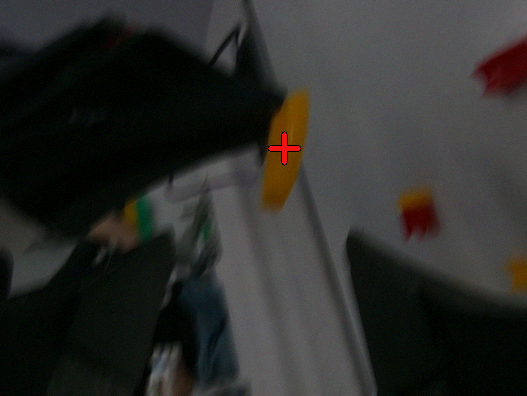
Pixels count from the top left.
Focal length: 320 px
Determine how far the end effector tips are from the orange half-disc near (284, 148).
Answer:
Measured from the fingertips, the orange half-disc near (284, 148) is 4.3 centimeters away.
